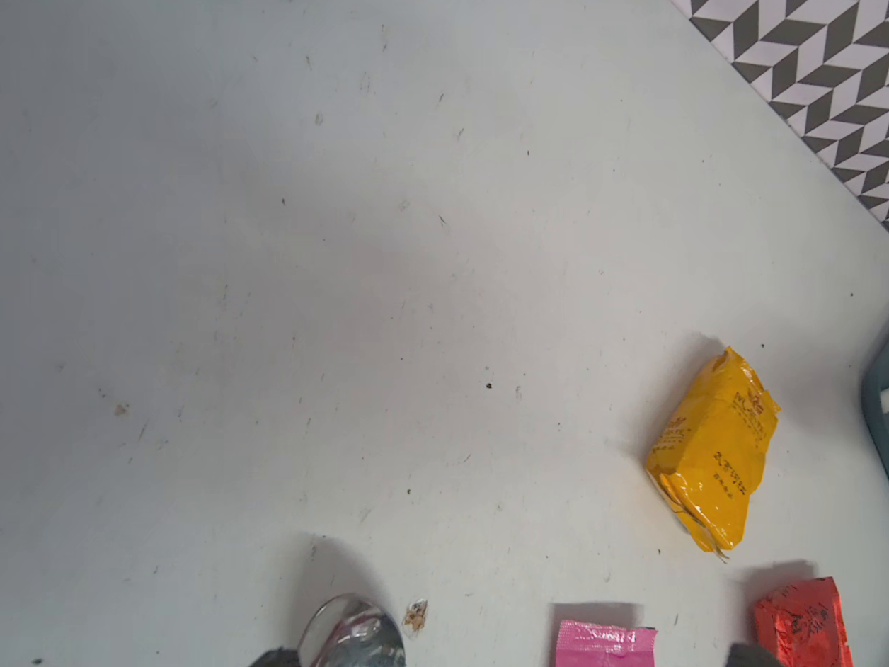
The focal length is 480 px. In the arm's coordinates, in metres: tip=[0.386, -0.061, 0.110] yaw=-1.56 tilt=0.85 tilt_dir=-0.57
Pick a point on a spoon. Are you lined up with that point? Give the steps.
Spoon: at (353, 662)
Where the gripper would land if it went straight down: (334, 569)
Error right in the picture ≈ 0.006 m
Error up in the picture ≈ -0.027 m
Picture right, in the arm's axes = (cos(yaw), sin(yaw)) = (cos(-1.56), sin(-1.56)) = (0.011, -1.000)
Picture up, in the arm's axes = (-sin(yaw), cos(yaw)) = (1.000, 0.011)
Move = error right · picture right + error up · picture up = 0.006 · (0.011, -1.000) + (-0.027) · (1.000, 0.011) = (-0.027, -0.006) m
Target = tip + move = (0.386, -0.061) + (-0.027, -0.006) = (0.359, -0.067) m
Distance to move = √((-0.027)² + (-0.006)²) = 0.028 m
Lined up (within 0.02 m)? 0.028 ≥ 0.02, so no
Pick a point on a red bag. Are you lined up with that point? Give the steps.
Red bag: at (801, 632)
Where the gripper would land if it went straight down: (334, 569)
Error right in the picture ≈ 0.273 m
Error up in the picture ≈ -0.054 m
Picture right, in the arm's axes = (cos(yaw), sin(yaw)) = (cos(-1.56), sin(-1.56)) = (0.011, -1.000)
Picture up, in the arm's axes = (-sin(yaw), cos(yaw)) = (1.000, 0.011)
Move = error right · picture right + error up · picture up = 0.273 · (0.011, -1.000) + (-0.054) · (1.000, 0.011) = (-0.051, -0.274) m
Target = tip + move = (0.386, -0.061) + (-0.051, -0.274) = (0.335, -0.335) m
Distance to move = √((-0.051)² + (-0.274)²) = 0.279 m
Lined up (within 0.02 m)? 0.279 ≥ 0.02, so no
